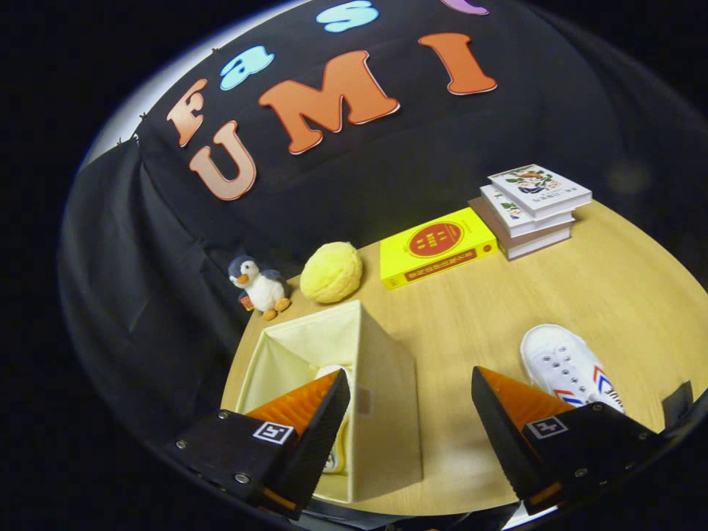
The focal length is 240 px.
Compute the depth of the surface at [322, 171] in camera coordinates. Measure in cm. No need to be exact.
72 centimetres
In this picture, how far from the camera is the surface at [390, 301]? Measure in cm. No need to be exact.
50 centimetres
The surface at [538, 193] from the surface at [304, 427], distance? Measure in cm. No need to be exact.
56 centimetres
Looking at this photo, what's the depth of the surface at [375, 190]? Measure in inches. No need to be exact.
29 inches
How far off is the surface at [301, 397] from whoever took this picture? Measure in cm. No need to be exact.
11 centimetres
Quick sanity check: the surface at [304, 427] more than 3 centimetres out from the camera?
Yes
